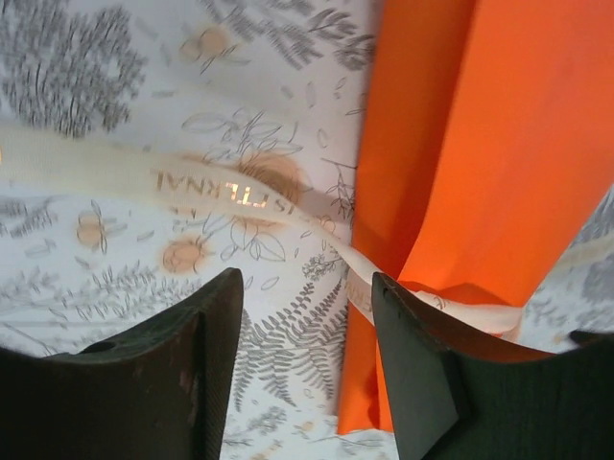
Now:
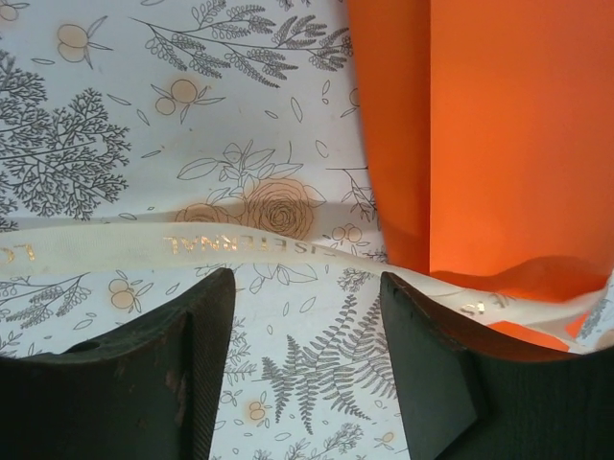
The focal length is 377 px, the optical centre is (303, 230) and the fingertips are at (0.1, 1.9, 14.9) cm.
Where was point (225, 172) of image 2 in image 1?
[230, 133]
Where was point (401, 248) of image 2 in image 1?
[369, 249]
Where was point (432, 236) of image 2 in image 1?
[415, 246]
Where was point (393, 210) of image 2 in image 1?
[371, 213]
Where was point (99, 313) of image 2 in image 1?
[59, 244]
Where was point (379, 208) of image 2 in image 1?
[357, 208]
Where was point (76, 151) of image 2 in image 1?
[85, 65]
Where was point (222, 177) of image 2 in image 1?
[225, 138]
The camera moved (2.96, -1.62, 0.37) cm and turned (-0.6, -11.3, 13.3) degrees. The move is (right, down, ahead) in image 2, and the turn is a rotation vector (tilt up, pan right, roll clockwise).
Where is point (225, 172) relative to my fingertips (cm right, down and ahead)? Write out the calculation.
Same point in image 1: (230, 133)
Lens distortion: small
With the camera's turn undone = (230, 133) rotated by (0.6, 11.3, -13.3) degrees = (284, 142)
Disparity in x = 284 − 225 = 59 px
Pixels from centre = 284 − 303 = -19 px
Depth = (focal length × move right − pixels from centre × move ahead) / disparity = (377 × 2.96 − (-19) × 0.37) / 59 = (1115.92 − (-7.03)) / 59 = 1122.95 / 59 = 19.0 cm
Right of the camera = (x − centre x) × depth / focal length = (225 − 303) × 19.0 / 377 = -3.9 cm
Down from the camera = (y − centre y) × depth / focal length = (172 − 230) × 19.0 / 377 = -2.9 cm
From the fingertips = (right, down, depth) − fingertips = (-3.9, -2.9, 19.0) − (0.1, 1.9, 14.9) = (-4.0, -4.8, 4.1) cm
If I closed now, would that point be between the fingertips? no
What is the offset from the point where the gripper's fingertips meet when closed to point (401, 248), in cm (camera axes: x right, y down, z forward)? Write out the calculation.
Same point in image 1: (369, 249)
Lens distortion: small
With the camera's turn undone = (369, 249) rotated by (0.6, 11.3, -13.3) degrees = (451, 221)
Disparity in x = 451 − 401 = 50 px
Pixels from centre = 451 − 303 = 148 px
Depth = (focal length × move right − pixels from centre × move ahead) / disparity = (377 × 2.96 − 148 × 0.37) / 50 = (1115.92 − 54.76) / 50 = 1061.16 / 50 = 21.2 cm
Right of the camera = (x − centre x) × depth / focal length = (401 − 303) × 21.2 / 377 = 5.5 cm
Down from the camera = (y − centre y) × depth / focal length = (248 − 230) × 21.2 / 377 = 1.0 cm
From the fingertips = (right, down, depth) − fingertips = (5.5, 1.0, 21.2) − (0.1, 1.9, 14.9) = (5.4, -0.9, 6.3) cm
If I closed now, would that point be between the fingertips? no
